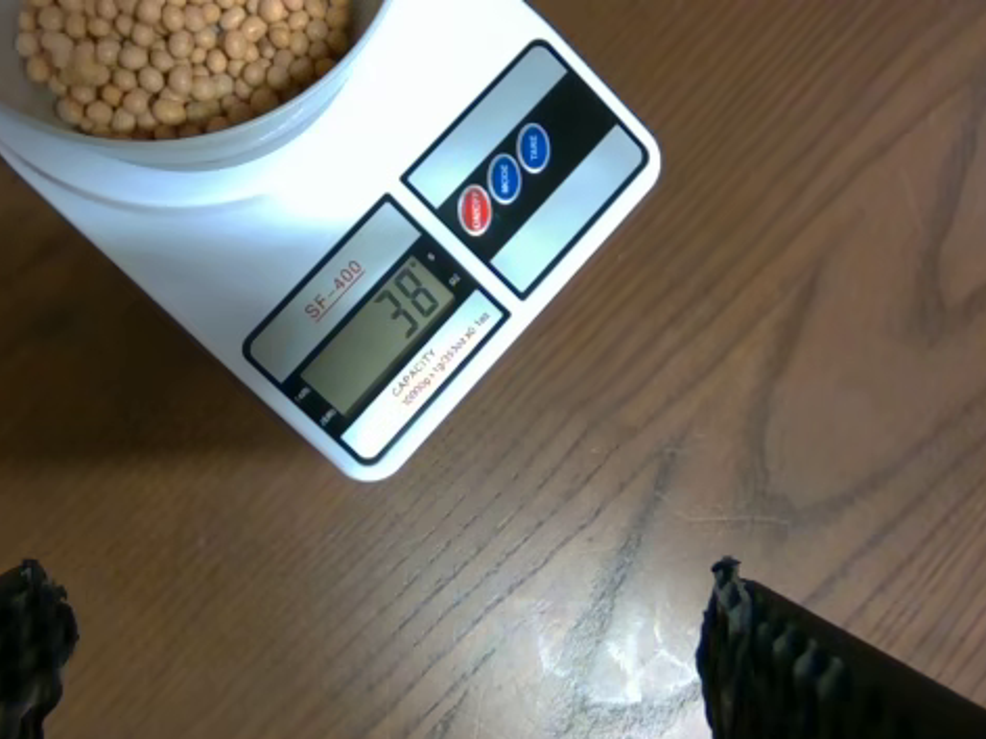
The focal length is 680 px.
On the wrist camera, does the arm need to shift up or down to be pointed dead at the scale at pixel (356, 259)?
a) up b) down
a

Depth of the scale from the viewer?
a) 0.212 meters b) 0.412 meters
a

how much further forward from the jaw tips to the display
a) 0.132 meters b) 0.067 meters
a

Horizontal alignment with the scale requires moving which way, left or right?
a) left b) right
a

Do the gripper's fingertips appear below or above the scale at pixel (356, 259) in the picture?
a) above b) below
b

